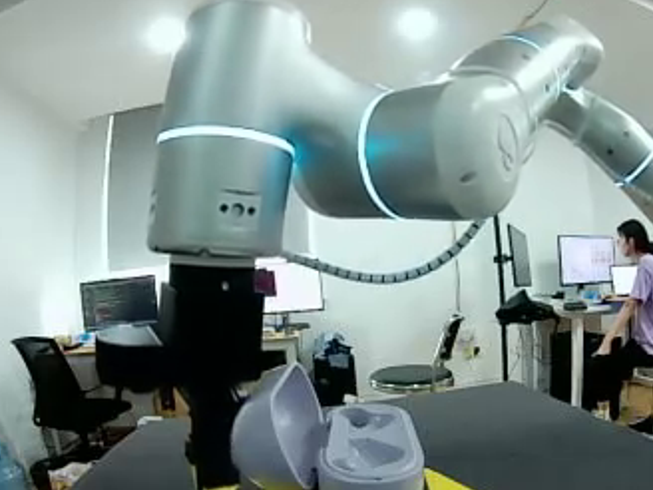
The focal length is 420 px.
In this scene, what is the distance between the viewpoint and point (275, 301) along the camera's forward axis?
267.6 cm

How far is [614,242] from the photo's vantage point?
2596mm

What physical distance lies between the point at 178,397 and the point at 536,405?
1087mm

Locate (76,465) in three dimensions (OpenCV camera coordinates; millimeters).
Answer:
(-1116, 877, 1392)

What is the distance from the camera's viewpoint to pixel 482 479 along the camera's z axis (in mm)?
335

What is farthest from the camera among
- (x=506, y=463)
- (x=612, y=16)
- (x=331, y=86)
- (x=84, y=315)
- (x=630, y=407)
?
(x=84, y=315)

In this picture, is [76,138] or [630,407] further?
[76,138]

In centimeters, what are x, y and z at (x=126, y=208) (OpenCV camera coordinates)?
(-154.6, -33.2, 299.1)

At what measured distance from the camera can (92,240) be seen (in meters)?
2.932

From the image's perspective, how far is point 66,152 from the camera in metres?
2.819

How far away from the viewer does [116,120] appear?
10.055 ft

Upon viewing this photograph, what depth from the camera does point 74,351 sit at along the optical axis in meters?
2.104

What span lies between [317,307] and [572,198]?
7.210ft

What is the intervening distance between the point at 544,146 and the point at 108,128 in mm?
3502

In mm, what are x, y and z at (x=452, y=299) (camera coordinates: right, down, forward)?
(918, 387, 2940)

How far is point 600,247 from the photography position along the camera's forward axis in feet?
8.398

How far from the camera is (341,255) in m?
2.971

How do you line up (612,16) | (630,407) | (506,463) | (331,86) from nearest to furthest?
1. (331,86)
2. (506,463)
3. (612,16)
4. (630,407)

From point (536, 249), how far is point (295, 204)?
1809mm

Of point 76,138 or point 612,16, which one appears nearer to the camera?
point 612,16

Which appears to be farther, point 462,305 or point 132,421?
point 462,305

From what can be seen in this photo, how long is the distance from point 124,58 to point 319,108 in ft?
8.651

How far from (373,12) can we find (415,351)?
89.03 inches
